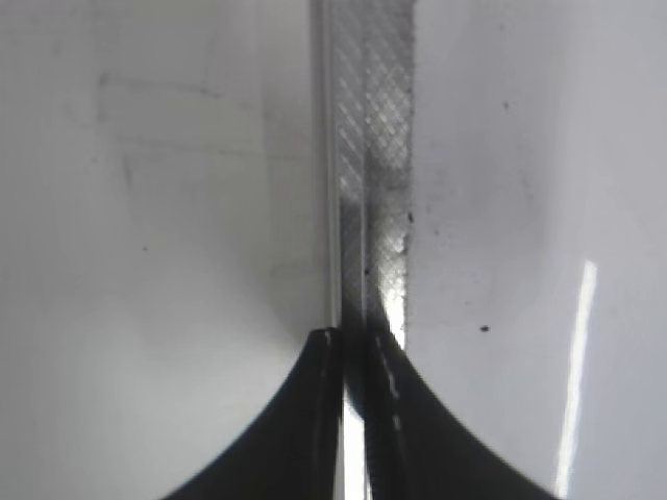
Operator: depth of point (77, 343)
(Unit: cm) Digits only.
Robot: 12.1
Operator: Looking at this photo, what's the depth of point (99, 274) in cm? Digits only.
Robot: 11.7
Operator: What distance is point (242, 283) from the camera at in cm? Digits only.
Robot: 12.2
